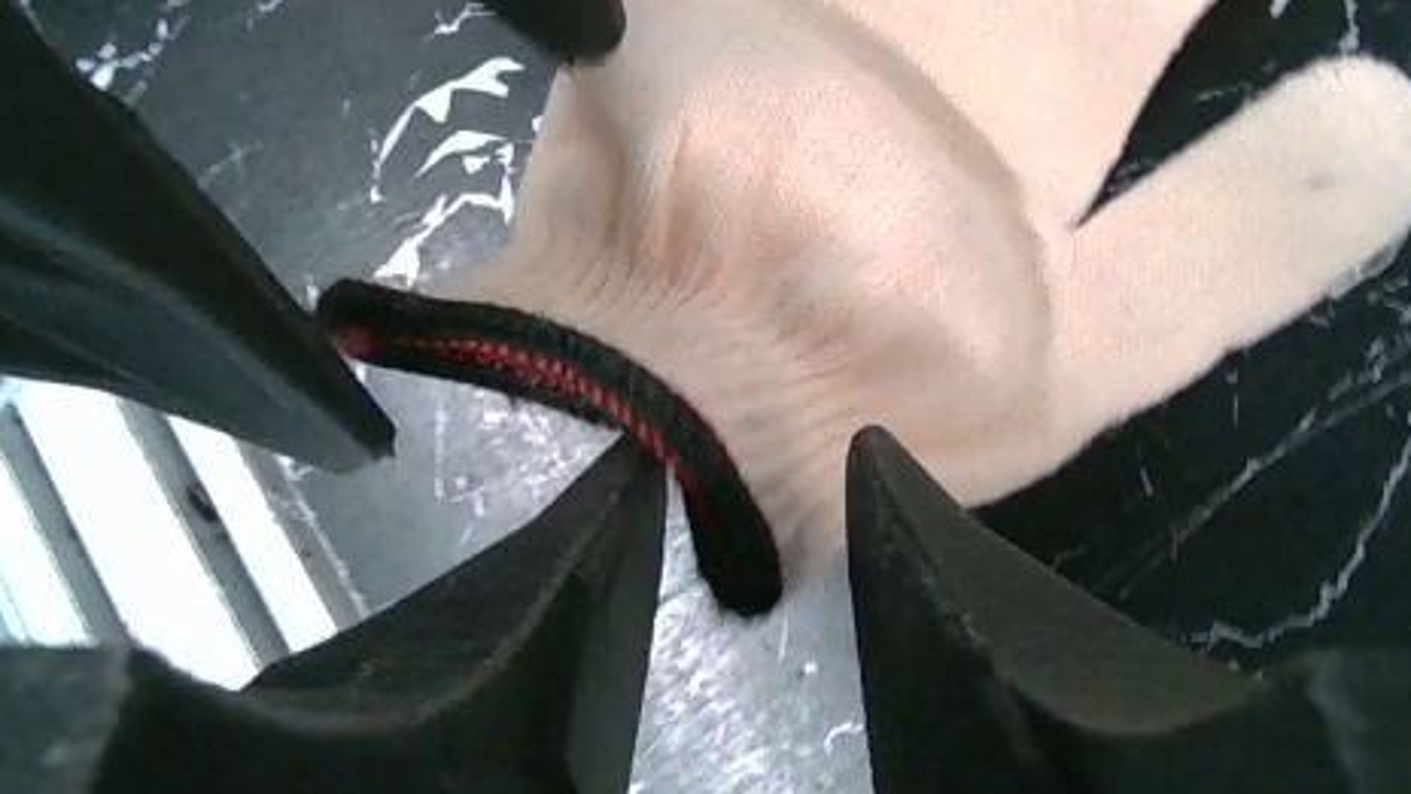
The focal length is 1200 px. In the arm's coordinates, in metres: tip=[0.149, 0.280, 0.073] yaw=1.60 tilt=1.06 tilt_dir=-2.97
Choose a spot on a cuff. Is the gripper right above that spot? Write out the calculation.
Cuff: at (561, 384)
Spot straight below the gripper: (757, 455)
Offset right in the image ~ -0.018 m
Offset up in the image ~ 0.008 m
Image right, in the arm's axes = (cos(yaw), sin(yaw)) = (cos(1.60), sin(1.60)) = (-0.029, 1.000)
Image up, in the arm's axes = (-sin(yaw), cos(yaw)) = (-1.000, -0.029)
Move = offset right * image right + offset up * image up = -0.018 * (-0.029, 1.000) + 0.008 * (-1.000, -0.029) = (-0.007, -0.018) m
Goal = tip + move = (0.149, 0.280) + (-0.007, -0.018) = (0.142, 0.262) m
Length of the move = sqrt((-0.007)**2 + (-0.018)**2) = 0.019 m
Lined up (within 0.02 m)? 0.019 < 0.02, so yes
